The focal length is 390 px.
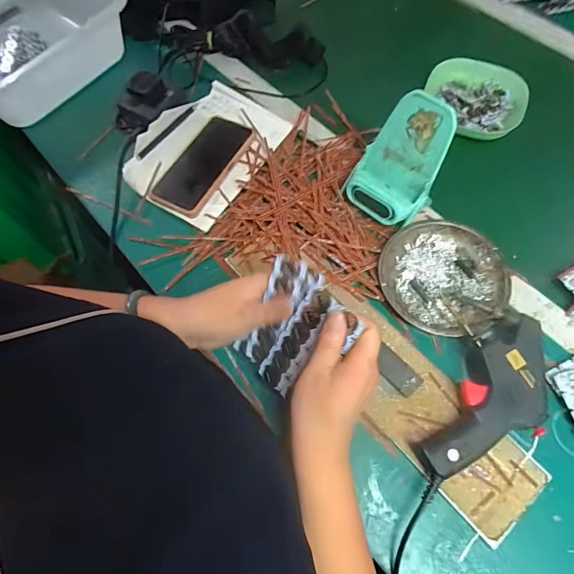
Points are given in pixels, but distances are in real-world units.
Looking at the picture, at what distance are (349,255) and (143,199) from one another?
293 millimetres

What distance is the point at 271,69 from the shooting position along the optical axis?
2.117ft

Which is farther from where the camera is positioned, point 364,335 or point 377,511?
point 377,511

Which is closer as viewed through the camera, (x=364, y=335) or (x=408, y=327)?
(x=364, y=335)

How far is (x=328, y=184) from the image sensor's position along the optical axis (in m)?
0.518

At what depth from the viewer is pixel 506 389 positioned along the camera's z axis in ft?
1.236

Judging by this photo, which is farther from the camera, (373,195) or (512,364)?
(373,195)

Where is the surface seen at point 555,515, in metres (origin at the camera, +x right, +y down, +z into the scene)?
(0.251, 0.214, 0.361)

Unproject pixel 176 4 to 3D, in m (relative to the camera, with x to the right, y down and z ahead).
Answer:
(-0.195, -0.496, 0.677)

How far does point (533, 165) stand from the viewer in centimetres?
76.9

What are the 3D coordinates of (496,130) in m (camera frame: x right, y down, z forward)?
(0.301, -0.225, 0.557)

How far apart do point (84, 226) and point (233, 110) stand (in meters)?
0.698

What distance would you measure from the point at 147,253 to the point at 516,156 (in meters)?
0.721

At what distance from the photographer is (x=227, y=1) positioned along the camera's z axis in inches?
25.91

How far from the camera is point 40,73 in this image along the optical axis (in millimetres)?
564

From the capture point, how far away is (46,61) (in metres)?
0.561

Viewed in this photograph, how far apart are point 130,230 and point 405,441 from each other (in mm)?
421

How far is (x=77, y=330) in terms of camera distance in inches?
10.94

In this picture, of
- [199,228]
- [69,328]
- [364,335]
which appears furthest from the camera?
[199,228]

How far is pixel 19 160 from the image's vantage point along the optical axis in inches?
35.09

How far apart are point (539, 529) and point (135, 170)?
0.625 m

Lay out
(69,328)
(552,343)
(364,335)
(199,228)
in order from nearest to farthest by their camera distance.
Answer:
(69,328)
(364,335)
(552,343)
(199,228)

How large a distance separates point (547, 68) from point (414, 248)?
47.1 centimetres
